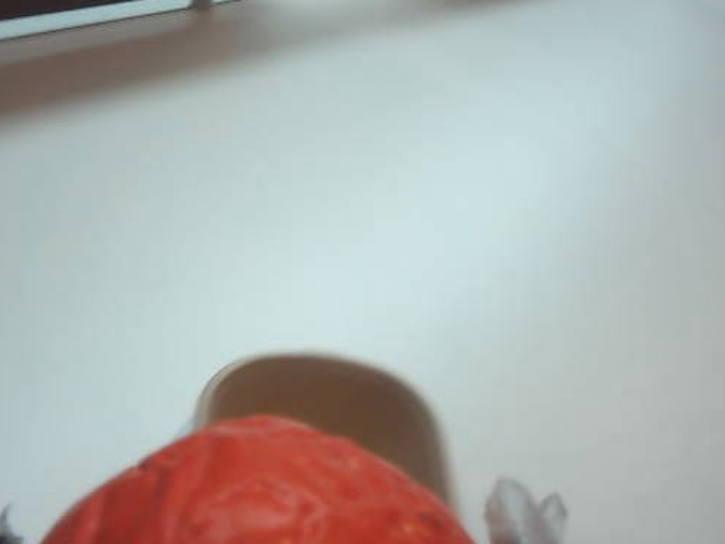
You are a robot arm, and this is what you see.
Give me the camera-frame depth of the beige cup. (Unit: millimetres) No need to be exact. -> 334
